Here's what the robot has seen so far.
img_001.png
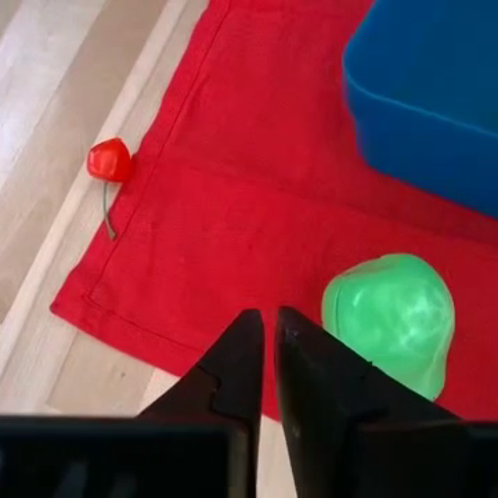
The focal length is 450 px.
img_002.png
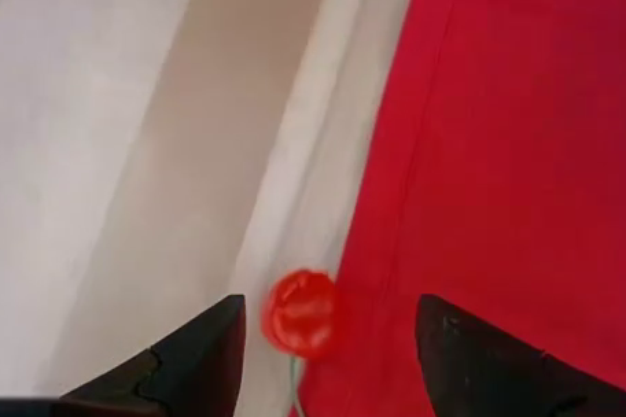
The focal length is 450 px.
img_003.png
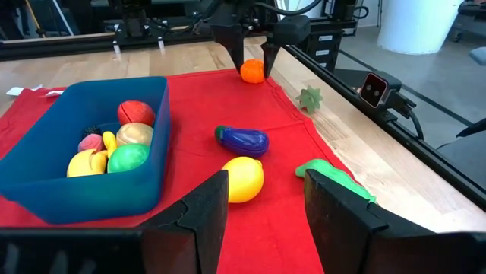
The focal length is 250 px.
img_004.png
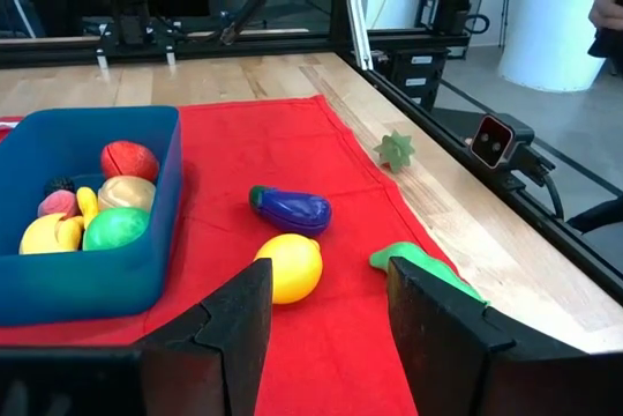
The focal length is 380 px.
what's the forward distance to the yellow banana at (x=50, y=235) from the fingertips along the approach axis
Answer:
Roughly 0.133 m.
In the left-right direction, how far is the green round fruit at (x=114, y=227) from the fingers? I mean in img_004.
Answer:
0.127 m left, roughly.
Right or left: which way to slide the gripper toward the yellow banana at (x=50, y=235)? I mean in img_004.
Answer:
Left, judging by the image.
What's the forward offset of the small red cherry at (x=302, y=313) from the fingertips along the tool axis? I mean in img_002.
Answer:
Roughly 0.012 m.
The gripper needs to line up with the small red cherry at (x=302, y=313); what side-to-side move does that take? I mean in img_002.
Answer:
Around 0.008 m left.
